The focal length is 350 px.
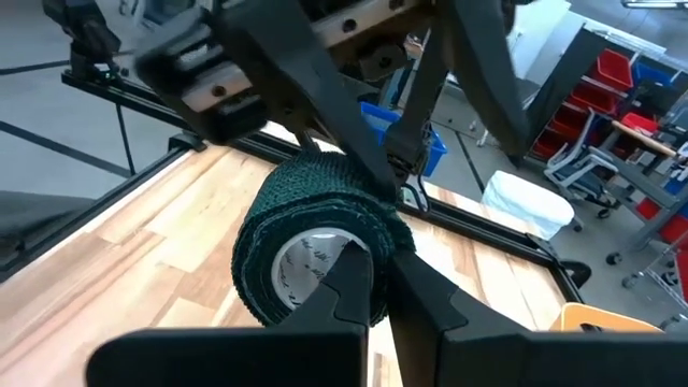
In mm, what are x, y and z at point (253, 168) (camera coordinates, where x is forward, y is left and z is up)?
(624, 167, 49)

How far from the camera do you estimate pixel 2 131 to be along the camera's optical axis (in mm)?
1734

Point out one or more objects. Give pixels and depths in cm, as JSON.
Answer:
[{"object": "dark green bandage roll", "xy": [312, 253], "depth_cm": 9.9}]

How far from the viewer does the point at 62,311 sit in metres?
0.314

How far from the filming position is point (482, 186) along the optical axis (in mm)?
3270

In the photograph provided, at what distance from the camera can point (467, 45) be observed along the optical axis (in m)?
0.107

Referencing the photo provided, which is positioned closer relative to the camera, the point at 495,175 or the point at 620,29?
the point at 495,175

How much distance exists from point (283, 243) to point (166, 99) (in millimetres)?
90

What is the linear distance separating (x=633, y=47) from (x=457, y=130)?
1.996 m

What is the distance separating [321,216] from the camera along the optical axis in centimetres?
9.5

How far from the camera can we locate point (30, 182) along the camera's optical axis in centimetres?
153.0

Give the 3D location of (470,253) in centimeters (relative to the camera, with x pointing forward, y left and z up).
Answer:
(64.4, -23.0, -10.7)

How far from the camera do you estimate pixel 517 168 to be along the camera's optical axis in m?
3.977

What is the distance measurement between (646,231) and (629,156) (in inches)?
39.02

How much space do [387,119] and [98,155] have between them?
1.680m

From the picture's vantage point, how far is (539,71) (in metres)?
4.327

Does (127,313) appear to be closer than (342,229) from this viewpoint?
No

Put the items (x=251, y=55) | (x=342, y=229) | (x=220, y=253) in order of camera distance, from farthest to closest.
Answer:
(x=220, y=253) → (x=251, y=55) → (x=342, y=229)
